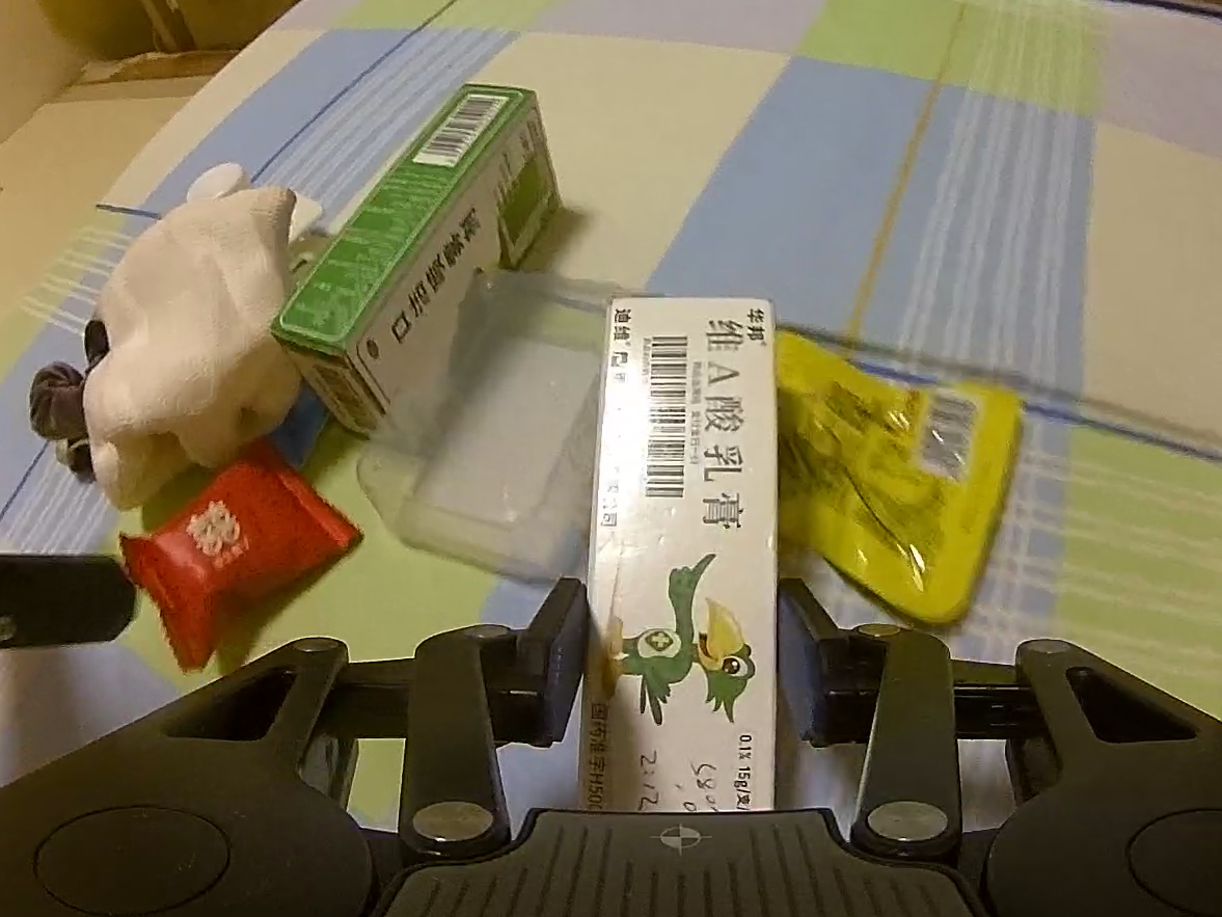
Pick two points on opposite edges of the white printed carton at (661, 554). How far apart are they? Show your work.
Actual span ≈ 3.3 cm
Opposite edges: (592, 553), (775, 556)
Apparent span = √((775 - 592)² + (556 - 553)²) = 183 px
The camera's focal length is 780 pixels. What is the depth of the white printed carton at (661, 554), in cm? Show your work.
Distance = focal length × actual span / apparent span = 780 × 3.3 / 183 = 14.1 cm
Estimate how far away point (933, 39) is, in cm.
34.4
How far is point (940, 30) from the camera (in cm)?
34.9
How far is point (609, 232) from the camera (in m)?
0.279
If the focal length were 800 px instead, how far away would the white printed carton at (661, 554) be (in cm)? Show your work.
Distance = focal length × actual span / apparent span = 800 × 3.3 / 183 = 14.4 cm
